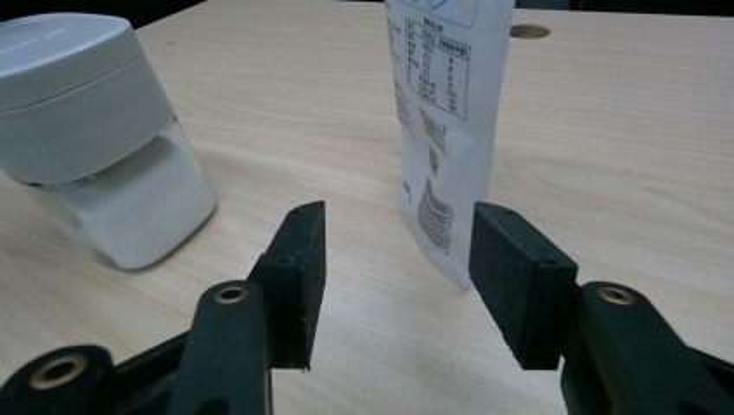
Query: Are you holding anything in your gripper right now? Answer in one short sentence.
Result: No, my gripper's jaws are open with nothing held between them.
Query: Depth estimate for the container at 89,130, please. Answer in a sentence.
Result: The picture puts the container at 89,130 at a depth of 160 millimetres.
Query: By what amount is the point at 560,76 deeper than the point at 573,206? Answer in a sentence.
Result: The extra depth of the point at 560,76 over the point at 573,206 is 120 millimetres.
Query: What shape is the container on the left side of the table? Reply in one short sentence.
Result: It is a squat, boxy jar with rounded corners.
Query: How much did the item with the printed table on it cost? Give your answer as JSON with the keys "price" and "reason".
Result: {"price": null, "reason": "I can't tell what it cost from the photo."}
